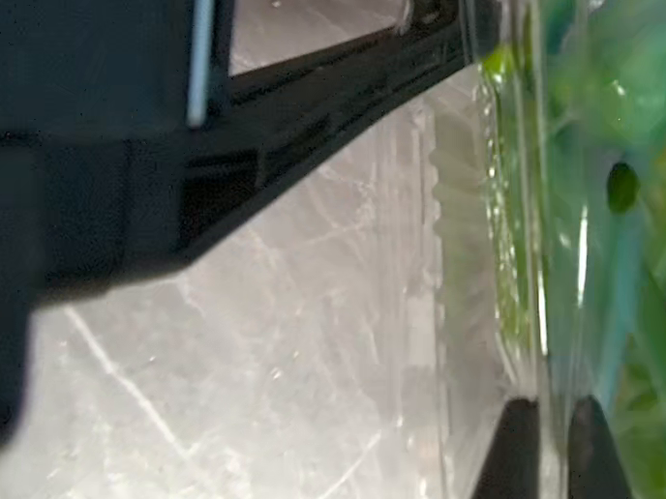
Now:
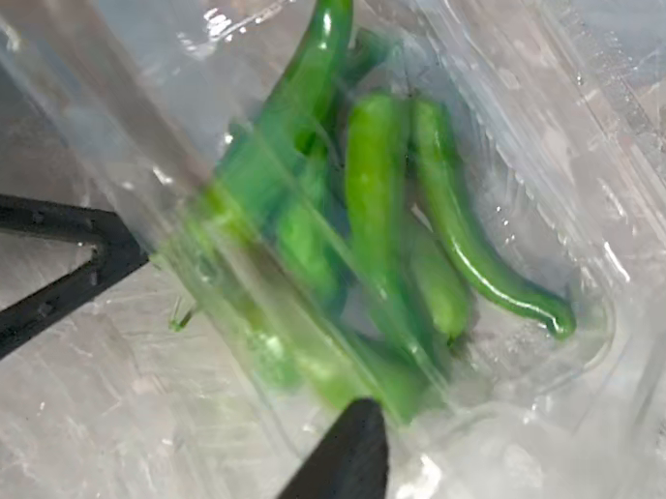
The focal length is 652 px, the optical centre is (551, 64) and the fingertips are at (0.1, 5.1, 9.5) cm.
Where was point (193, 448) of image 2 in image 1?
[441, 319]
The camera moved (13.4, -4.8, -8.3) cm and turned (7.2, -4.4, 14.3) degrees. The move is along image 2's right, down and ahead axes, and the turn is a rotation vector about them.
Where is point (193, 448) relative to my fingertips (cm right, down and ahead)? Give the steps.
Match in image 1: (441, 319)
Lens distortion: small
Without the rotation = (441, 319) rotated by (-7.2, 4.4, -14.3) degrees = (567, 431)
Shift in x = 567 - 193 = 374 px
Pixels from centre = 567 - 551 = 16 px
Depth = (focal length * move right - pixels from centre * move ahead) / shift = (652 * 13.4 - 16 * (-8.3)) / 374 = (8736.8 - (-132.8)) / 374 = 8869.6 / 374 = 23.7 cm
Right of the camera: about -13.0 cm
Down from the camera: about 13.0 cm
From the fingertips = (right, down, depth) - fingertips = (-13.0, 13.0, 23.7) - (0.1, 5.1, 9.5) = (-13.1, 7.9, 14.2) cm
If I closed now, would that point be between the fingertips? no
